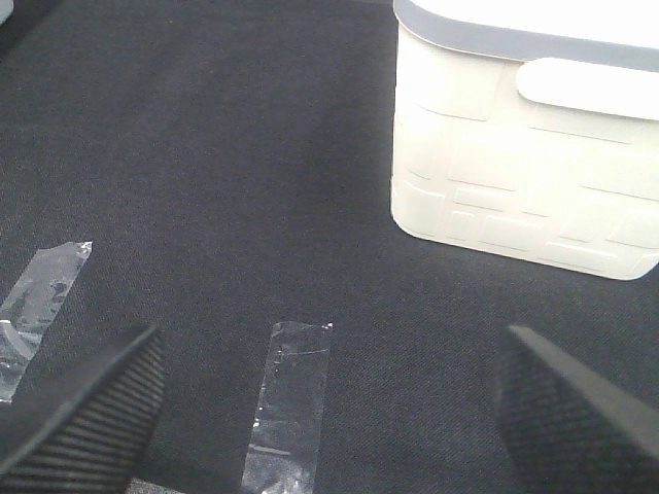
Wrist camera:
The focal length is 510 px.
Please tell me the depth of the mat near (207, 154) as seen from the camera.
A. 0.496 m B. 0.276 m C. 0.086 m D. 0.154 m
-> A. 0.496 m
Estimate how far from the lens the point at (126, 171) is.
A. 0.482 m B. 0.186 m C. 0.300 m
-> A. 0.482 m
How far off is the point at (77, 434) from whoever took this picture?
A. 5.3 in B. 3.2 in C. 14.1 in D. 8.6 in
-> B. 3.2 in
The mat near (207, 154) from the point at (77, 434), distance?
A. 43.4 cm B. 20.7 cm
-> A. 43.4 cm
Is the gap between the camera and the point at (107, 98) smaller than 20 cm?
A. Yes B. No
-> B. No
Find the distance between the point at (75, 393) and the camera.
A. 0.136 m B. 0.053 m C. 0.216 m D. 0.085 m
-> D. 0.085 m
